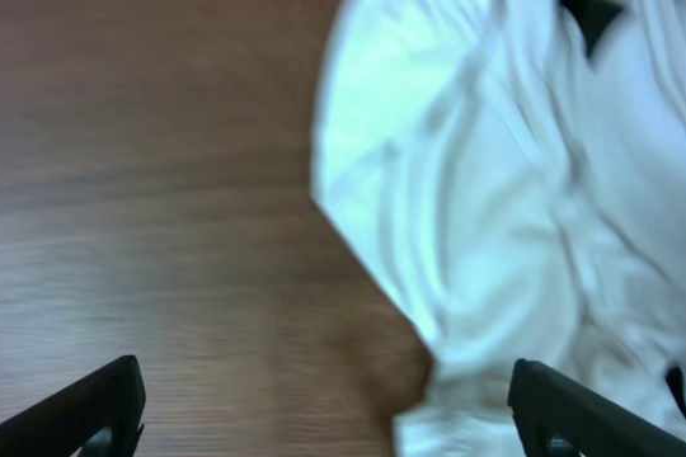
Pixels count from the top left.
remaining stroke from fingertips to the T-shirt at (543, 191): 0.078 m
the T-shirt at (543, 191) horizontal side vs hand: Right
